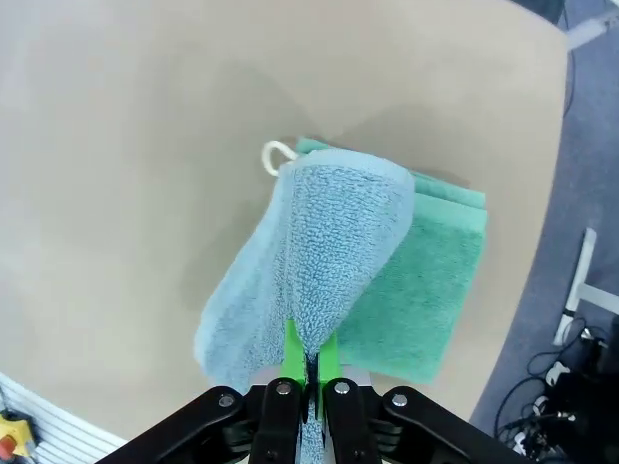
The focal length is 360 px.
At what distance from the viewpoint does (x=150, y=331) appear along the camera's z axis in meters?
0.326

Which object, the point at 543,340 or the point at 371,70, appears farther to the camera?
the point at 543,340

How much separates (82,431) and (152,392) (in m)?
0.347

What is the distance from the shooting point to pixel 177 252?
12.55 inches

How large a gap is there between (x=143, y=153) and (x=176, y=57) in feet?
0.322

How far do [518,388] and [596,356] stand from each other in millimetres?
392

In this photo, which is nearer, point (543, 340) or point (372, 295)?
point (372, 295)

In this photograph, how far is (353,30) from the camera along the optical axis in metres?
0.301

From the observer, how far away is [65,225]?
31.8cm

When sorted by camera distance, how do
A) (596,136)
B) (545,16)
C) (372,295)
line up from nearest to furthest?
(372,295) < (545,16) < (596,136)

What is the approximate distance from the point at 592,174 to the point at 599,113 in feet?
0.917

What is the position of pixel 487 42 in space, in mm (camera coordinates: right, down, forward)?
(178, -191, 299)

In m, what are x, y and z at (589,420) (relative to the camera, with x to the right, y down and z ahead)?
(1.000, 0.667, 0.879)

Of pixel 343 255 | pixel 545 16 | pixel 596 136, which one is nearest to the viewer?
pixel 343 255

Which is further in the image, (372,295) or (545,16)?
(545,16)

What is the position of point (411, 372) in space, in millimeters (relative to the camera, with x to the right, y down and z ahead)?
(92, 126, 301)

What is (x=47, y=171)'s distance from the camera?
0.314 m

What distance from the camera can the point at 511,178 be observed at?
309mm

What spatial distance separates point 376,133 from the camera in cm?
30.8

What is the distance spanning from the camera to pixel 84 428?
1.603ft

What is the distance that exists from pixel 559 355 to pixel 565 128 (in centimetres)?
94.2

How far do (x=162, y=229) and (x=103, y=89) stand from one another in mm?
161

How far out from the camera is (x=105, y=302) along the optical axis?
0.324 metres
